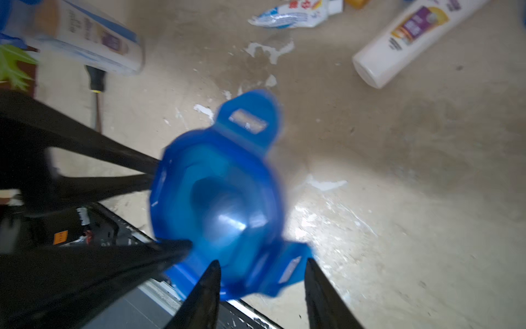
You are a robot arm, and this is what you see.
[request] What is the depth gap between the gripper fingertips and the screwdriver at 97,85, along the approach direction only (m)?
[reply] About 0.291 m
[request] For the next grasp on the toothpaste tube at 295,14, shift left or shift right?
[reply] Right
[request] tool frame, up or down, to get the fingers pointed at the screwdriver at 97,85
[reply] Up
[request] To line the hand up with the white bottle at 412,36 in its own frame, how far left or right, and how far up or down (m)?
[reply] 0.129 m to the right, 0.108 m up
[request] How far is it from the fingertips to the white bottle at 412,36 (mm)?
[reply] About 211 mm
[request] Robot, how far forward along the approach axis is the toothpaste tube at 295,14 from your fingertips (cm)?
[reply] About 18.9 cm
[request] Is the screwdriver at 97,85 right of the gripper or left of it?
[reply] Left
